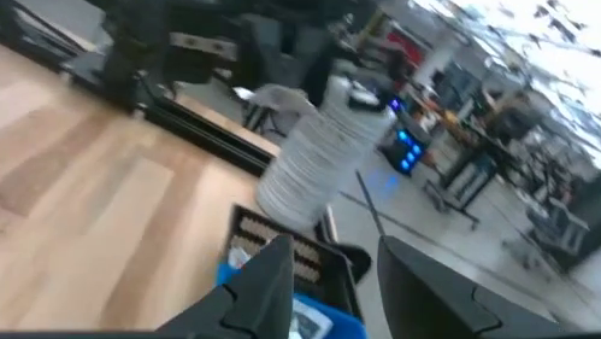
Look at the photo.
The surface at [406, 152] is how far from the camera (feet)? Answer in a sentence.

The camera is 16.4 feet from the surface at [406, 152].

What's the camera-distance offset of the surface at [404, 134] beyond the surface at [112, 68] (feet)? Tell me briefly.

By about 15.0 feet.

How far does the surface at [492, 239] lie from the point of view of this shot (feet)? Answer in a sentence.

Its depth is about 15.3 feet.

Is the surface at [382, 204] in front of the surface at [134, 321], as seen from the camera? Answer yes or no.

no

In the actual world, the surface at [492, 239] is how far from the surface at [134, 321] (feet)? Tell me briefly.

16.6 feet or so.

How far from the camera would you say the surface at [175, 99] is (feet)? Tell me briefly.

Depth: 2.2 feet.

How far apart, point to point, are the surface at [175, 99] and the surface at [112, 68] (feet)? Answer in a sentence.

The distance is about 0.4 feet.

